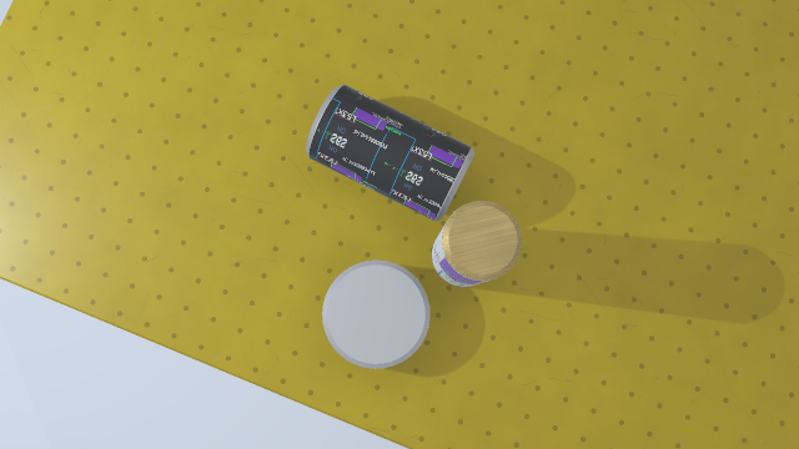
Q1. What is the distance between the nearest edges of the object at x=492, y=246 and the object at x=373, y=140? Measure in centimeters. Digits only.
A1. 0.6

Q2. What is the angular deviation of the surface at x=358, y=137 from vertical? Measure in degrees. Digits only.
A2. 79

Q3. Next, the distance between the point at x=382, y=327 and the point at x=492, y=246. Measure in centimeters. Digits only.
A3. 13.5

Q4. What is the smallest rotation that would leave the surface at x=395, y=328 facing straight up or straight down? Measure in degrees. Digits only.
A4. 0

